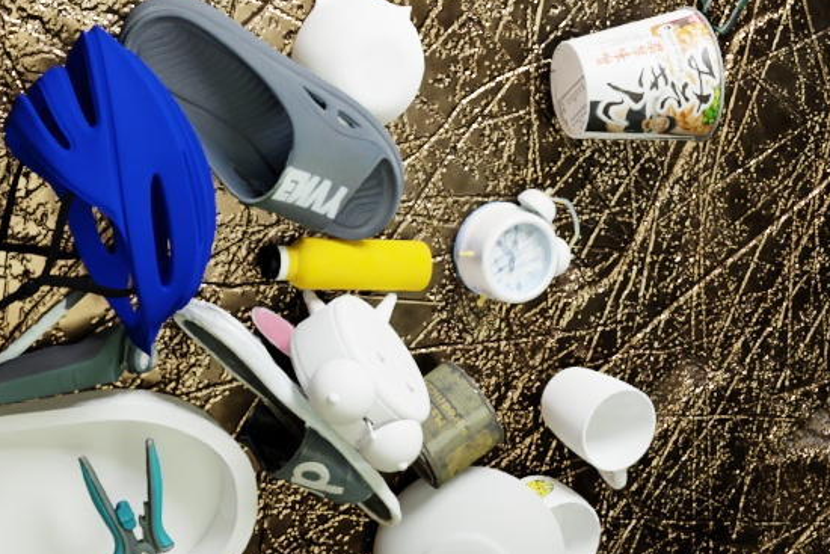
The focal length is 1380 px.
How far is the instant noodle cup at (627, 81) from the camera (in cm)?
124.2
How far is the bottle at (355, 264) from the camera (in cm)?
117.4
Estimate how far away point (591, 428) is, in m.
1.283
